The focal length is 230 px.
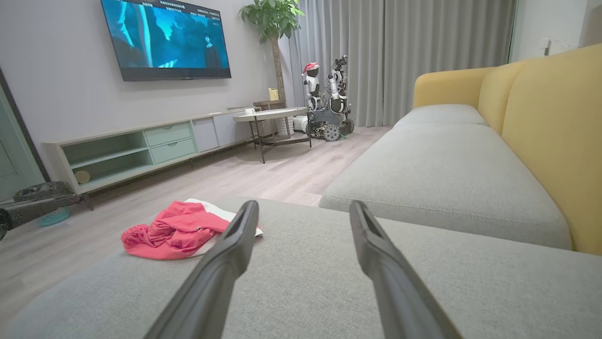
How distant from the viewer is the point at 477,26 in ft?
8.535

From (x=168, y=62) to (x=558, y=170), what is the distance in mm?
2786

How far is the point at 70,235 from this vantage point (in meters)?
1.299

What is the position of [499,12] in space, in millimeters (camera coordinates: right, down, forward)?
(2204, -1977, 2446)

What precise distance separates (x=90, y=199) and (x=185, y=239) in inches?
73.59

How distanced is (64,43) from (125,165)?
97.0 centimetres

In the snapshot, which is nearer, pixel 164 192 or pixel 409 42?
pixel 164 192

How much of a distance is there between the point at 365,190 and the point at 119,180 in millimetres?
1917

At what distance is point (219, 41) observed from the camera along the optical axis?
2613 millimetres

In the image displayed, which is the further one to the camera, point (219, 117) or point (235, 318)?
point (219, 117)

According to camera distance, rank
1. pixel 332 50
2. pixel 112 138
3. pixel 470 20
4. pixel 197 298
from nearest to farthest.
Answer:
1. pixel 197 298
2. pixel 112 138
3. pixel 470 20
4. pixel 332 50

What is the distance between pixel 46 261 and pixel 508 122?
2370mm

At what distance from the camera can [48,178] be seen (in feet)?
5.376

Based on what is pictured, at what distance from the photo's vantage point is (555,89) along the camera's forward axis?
638mm

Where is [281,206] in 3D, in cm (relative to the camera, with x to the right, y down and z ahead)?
(-4.7, 4.2, 54.6)

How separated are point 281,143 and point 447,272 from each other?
2.480 m

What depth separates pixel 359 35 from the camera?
10.721 ft

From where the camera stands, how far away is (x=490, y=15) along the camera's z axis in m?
2.499

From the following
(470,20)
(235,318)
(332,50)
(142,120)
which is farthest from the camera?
(332,50)

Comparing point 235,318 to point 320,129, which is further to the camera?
point 320,129

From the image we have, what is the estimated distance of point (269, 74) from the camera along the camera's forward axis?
11.314 ft

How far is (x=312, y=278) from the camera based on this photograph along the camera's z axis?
305mm

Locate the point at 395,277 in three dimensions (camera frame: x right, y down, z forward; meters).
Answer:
(0.028, 0.027, 0.069)
